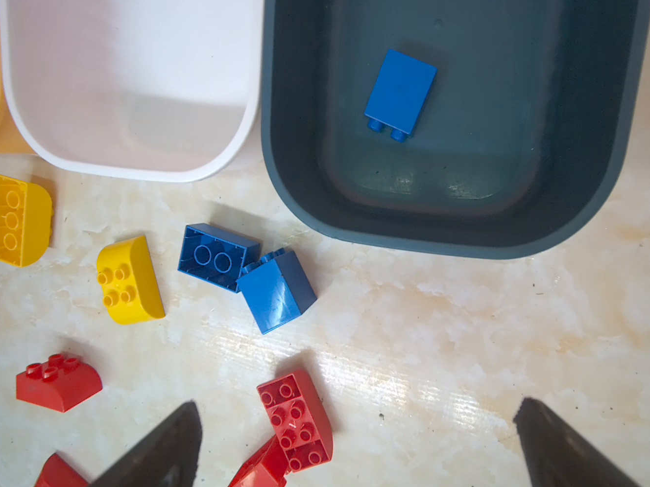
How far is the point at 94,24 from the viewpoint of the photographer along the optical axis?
24.6 cm

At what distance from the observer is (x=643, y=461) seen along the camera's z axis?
0.192m

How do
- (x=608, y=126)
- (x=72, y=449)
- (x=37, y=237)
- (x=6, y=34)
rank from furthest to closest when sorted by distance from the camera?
(x=72, y=449) > (x=37, y=237) > (x=6, y=34) > (x=608, y=126)

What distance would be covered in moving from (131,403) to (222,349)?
0.338 feet

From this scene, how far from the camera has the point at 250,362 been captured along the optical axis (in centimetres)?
26.6

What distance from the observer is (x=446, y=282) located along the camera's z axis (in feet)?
0.702

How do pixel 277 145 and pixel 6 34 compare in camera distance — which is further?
pixel 6 34

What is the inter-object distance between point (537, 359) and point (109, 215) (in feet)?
1.100

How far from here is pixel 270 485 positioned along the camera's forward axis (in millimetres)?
237

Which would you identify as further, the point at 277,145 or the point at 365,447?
the point at 365,447

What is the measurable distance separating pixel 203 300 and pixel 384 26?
0.227 m

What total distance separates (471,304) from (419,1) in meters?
0.184

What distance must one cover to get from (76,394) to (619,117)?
0.398 m

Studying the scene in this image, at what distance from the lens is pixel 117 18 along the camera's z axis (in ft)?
0.834

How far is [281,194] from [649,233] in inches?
8.41

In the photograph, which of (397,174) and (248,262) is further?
(248,262)

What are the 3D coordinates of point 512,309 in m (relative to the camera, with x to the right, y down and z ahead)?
(0.122, 0.040, 0.204)

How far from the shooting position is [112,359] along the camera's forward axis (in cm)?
30.5

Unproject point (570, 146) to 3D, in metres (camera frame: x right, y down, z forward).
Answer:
(0.128, -0.047, 0.156)

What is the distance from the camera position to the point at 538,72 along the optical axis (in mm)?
179

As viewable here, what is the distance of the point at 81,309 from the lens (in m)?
0.308

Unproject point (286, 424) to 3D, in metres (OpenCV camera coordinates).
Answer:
(-0.026, 0.120, 0.242)

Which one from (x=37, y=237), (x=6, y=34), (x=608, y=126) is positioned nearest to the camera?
(x=608, y=126)
